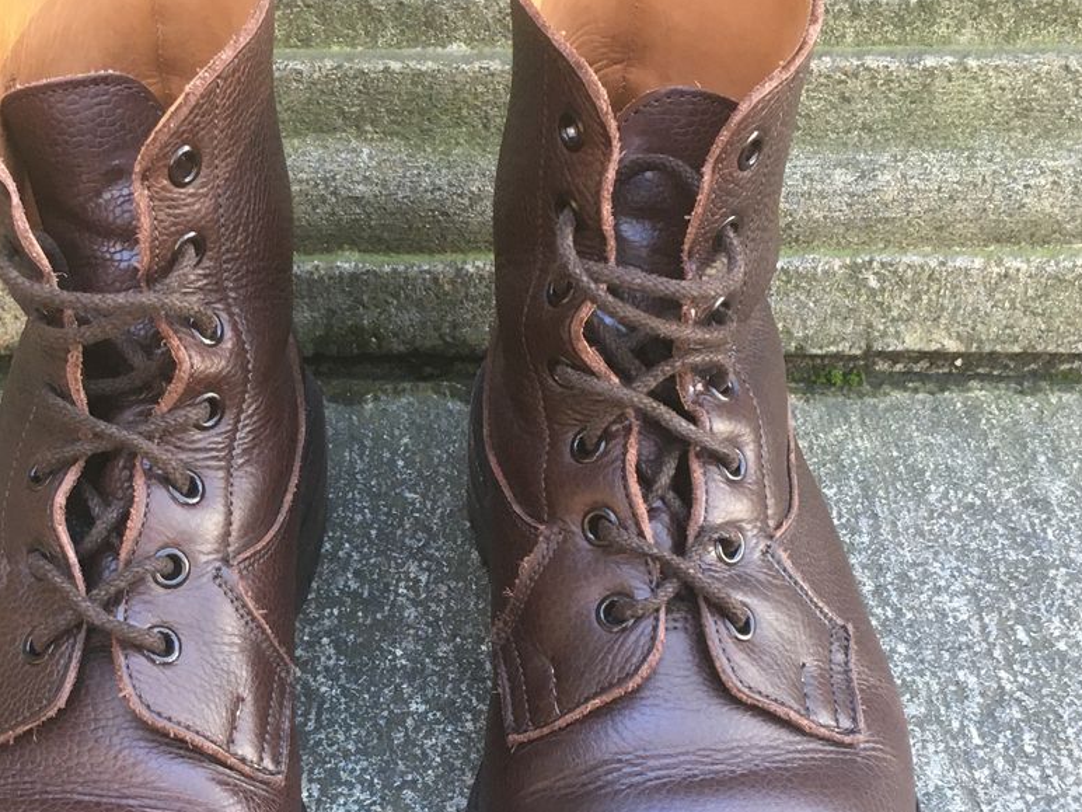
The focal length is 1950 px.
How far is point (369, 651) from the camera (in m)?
0.61
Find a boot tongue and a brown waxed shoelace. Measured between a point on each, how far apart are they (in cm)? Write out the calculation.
Boot tongue: at (660, 241), depth ≈ 53.2 cm
Brown waxed shoelace: at (648, 383), depth ≈ 52.2 cm
Difference in the image plane ≈ 4.0 cm
Depth difference = 53.2 - 52.2 = 1.0 cm
Distance = √(difference in the image plane² + depth difference²) = √(4.0² + 1.0²) = 4.1 cm
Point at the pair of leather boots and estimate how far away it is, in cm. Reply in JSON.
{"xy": [199, 553], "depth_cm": 52.1}
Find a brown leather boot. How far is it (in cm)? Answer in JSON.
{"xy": [110, 634], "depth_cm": 50.1}
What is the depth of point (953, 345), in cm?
72.3
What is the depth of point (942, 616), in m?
0.63
